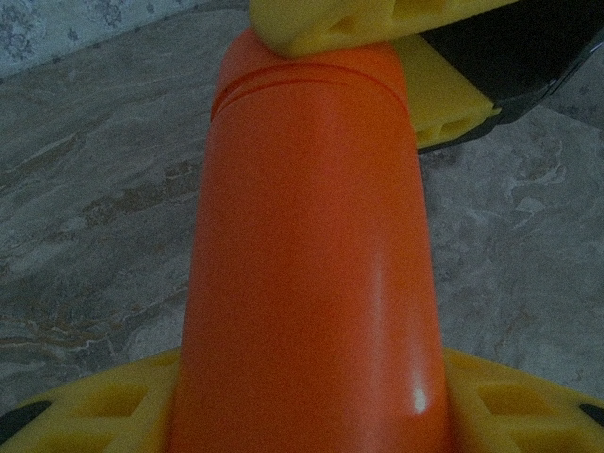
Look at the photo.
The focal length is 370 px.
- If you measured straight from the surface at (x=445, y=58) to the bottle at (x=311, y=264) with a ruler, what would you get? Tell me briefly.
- Around 9.8 centimeters.
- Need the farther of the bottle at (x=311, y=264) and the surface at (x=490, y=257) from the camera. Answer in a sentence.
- The surface at (x=490, y=257) is further.
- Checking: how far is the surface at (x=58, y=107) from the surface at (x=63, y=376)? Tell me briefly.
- approx 26.4 centimeters
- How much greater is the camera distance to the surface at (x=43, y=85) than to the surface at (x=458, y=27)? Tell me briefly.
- Estimated 24.2 centimeters.
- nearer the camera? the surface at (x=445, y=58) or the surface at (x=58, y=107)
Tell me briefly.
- The surface at (x=445, y=58), it seems.
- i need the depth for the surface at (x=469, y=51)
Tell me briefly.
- Close to 12.1 centimeters.
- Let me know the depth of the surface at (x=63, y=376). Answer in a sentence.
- It's roughly 20.4 centimeters from the lens.
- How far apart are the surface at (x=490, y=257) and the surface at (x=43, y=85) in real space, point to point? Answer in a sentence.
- That's roughly 45.3 centimeters.
